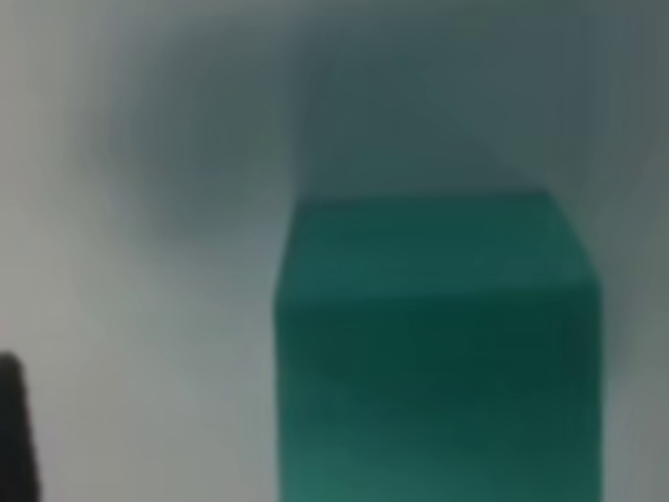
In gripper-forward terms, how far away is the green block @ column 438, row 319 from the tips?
12 millimeters along the approach axis.
